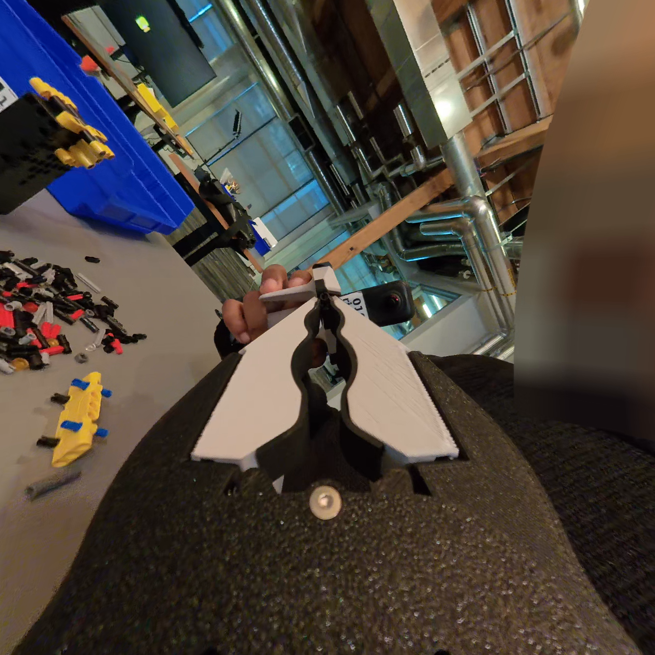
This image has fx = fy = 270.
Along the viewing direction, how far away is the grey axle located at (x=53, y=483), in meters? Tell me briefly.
The grey axle located at (x=53, y=483) sits 0.146 m from the camera.

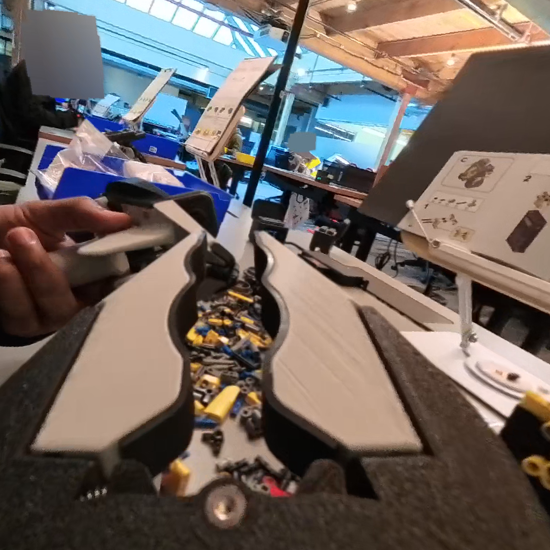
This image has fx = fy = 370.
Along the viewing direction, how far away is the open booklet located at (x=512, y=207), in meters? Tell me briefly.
The open booklet located at (x=512, y=207) sits 0.434 m from the camera.

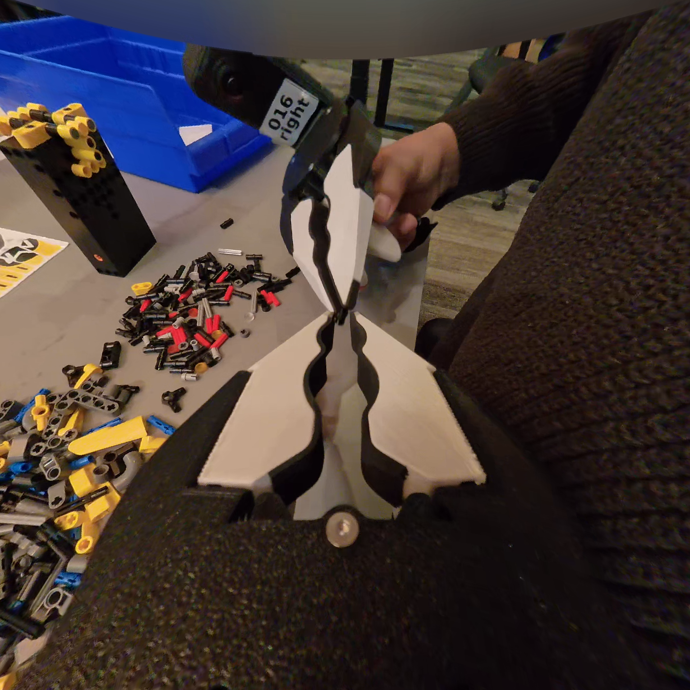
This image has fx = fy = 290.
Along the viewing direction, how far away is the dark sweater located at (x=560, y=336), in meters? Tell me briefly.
The dark sweater located at (x=560, y=336) sits 0.112 m from the camera.

